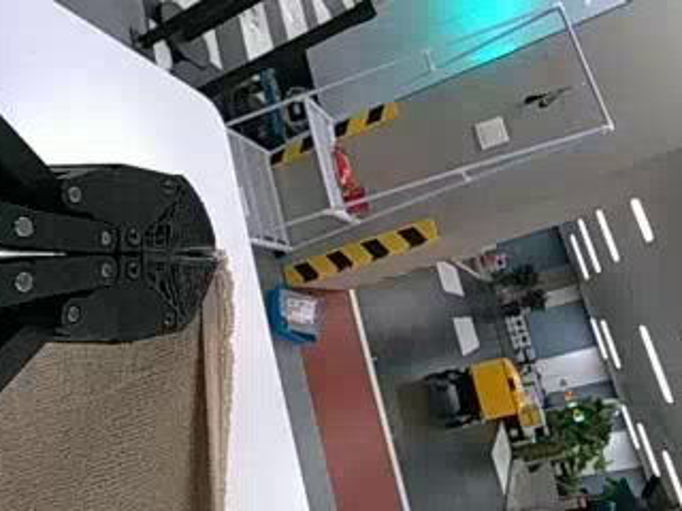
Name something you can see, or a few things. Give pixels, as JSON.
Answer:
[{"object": "towel", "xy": [109, 426]}]

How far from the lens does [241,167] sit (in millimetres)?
2155

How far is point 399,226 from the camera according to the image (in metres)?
2.14

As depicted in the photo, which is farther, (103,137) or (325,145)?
(325,145)

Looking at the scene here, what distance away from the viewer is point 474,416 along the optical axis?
15.013ft

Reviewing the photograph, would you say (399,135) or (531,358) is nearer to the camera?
(399,135)

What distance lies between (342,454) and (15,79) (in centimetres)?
231.5

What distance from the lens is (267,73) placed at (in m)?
2.51

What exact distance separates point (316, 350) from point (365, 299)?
1.04 meters

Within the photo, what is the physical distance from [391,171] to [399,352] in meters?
2.05

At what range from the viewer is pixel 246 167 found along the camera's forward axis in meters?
2.20

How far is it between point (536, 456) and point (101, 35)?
8.89 meters

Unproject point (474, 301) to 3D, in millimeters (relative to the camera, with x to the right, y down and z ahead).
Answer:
(2729, 937, 9288)

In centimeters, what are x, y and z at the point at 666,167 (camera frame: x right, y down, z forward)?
(142.9, -38.9, 192.7)

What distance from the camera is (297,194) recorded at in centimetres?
238.0

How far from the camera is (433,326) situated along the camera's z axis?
529.1 cm

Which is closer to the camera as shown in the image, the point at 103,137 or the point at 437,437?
the point at 103,137

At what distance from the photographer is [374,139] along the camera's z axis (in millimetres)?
2245
